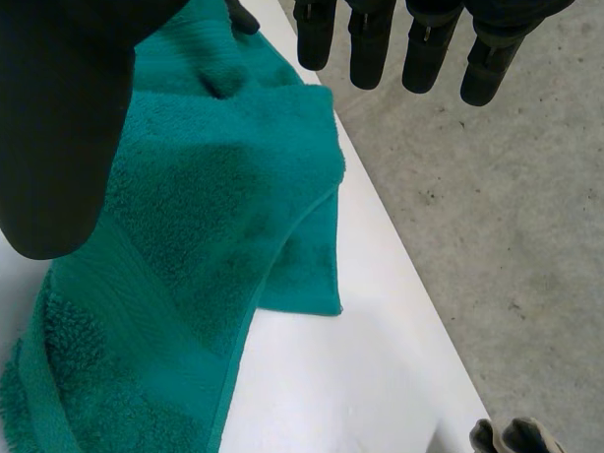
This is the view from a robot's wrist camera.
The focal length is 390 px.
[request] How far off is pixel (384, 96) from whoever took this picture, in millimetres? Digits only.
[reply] 645
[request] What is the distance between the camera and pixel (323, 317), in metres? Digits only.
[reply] 0.330
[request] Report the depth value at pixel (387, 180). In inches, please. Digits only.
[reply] 25.7
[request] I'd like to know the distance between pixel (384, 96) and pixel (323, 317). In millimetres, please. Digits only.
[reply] 447
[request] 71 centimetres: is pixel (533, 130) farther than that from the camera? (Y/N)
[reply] N
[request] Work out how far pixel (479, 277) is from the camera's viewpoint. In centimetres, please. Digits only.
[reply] 59.4
